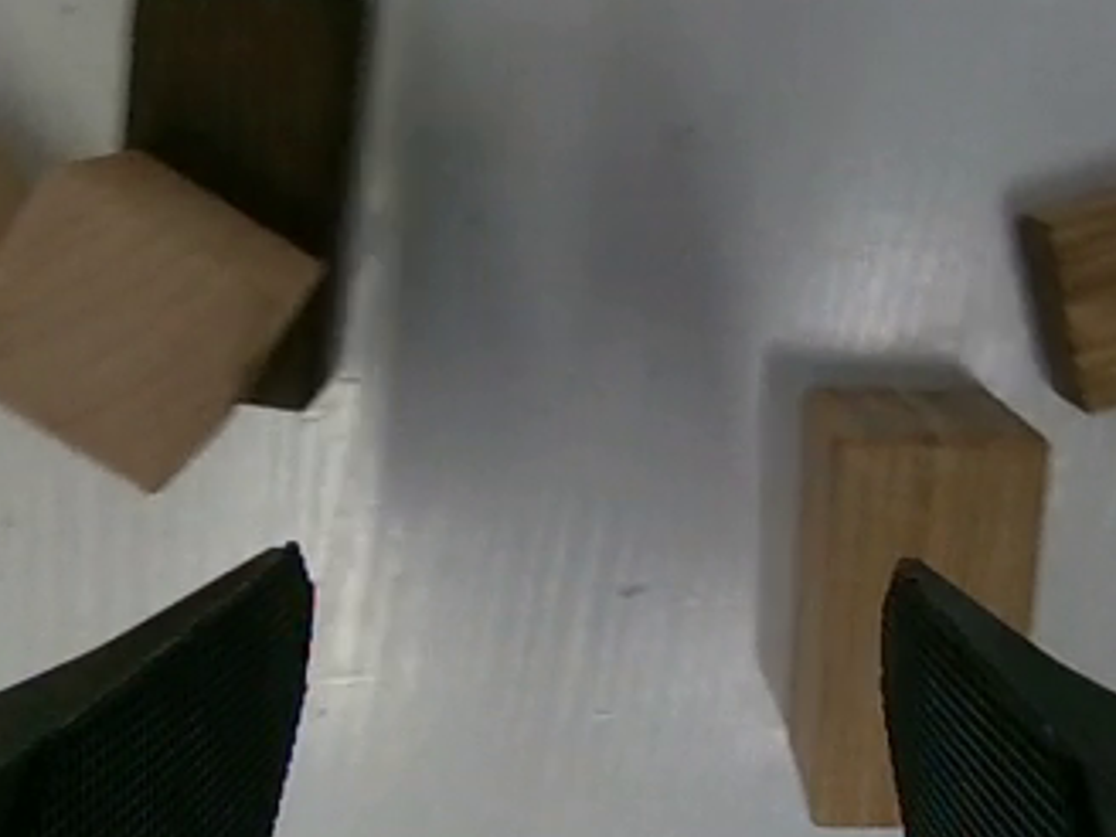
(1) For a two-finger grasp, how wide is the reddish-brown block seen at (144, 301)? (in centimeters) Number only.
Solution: 3.2
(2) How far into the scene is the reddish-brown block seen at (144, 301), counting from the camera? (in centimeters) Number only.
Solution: 15.5
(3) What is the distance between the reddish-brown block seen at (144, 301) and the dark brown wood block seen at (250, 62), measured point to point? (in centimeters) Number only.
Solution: 4.1
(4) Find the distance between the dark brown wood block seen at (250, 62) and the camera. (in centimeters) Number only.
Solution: 17.7
